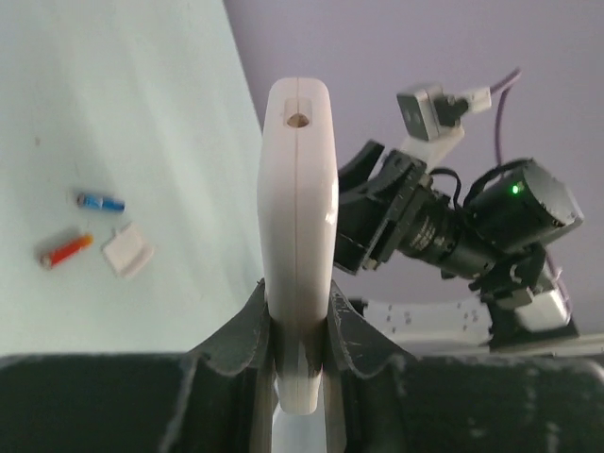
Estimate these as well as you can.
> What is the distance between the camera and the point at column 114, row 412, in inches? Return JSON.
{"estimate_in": 1.2}
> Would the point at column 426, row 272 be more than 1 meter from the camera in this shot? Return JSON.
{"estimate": false}
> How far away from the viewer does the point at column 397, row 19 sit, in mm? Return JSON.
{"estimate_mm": 723}
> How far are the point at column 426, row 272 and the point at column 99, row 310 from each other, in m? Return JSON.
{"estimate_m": 0.702}
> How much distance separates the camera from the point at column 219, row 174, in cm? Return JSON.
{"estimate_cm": 55.8}
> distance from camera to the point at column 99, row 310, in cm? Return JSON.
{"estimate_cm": 30.4}
